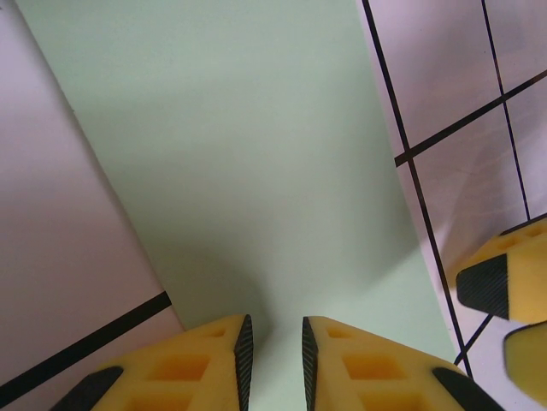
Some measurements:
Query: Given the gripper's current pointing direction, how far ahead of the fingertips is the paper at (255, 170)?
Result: I'd say 0.025m.
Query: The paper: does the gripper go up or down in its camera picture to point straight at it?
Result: Up, as the camera sees it.
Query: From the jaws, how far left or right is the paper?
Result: About 0.006m left.
